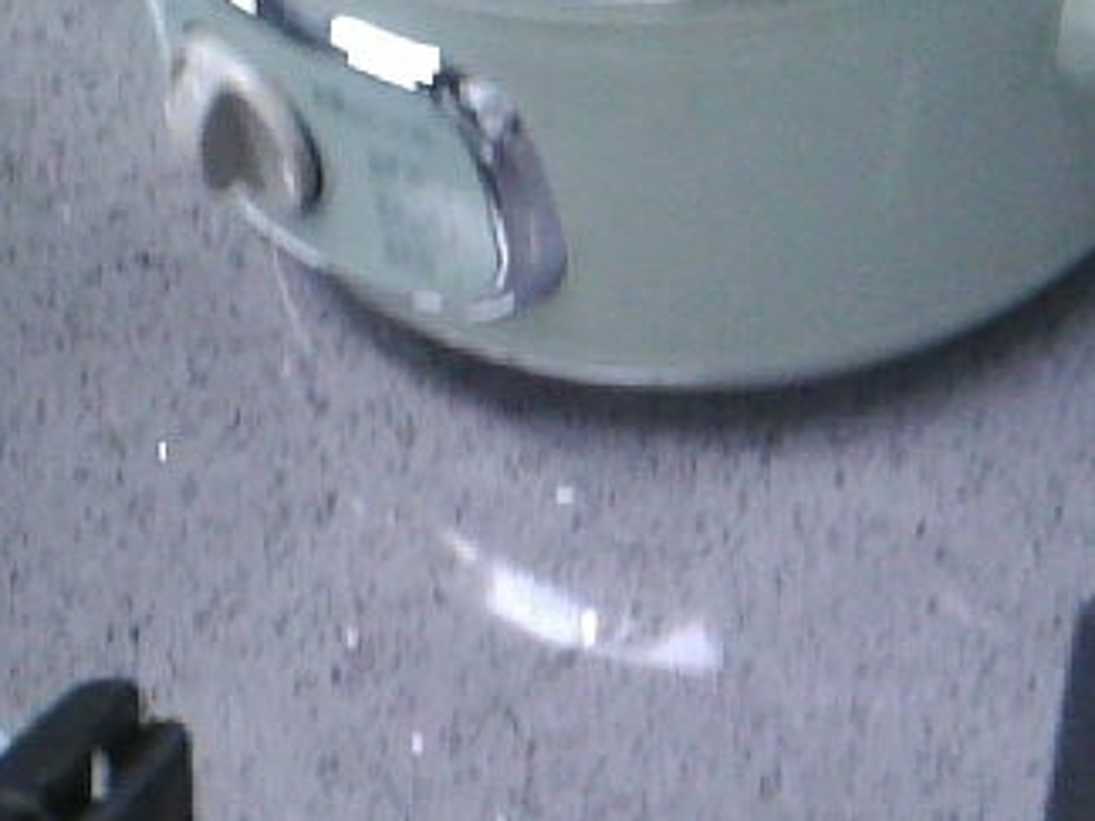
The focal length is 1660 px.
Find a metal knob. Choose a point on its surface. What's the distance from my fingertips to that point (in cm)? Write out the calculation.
Where the fingertips would meet: at (619, 789), depth ≈ 11.7 cm
Metal knob: at (231, 109), depth ≈ 31.0 cm
Forward = object depth − fingertip depth = 31.0 − 11.7 = 19.3 cm
Right of the fingertips ≈ -6.7 cm
Down from the fingertips ≈ -7.3 cm
Total distance = √(forward² + right² + down²) = √(19.3² + (-6.7)² + (-7.3)²) = 21.7 cm
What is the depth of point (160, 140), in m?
0.435
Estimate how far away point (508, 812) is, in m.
0.324
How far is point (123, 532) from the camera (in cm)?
36.8
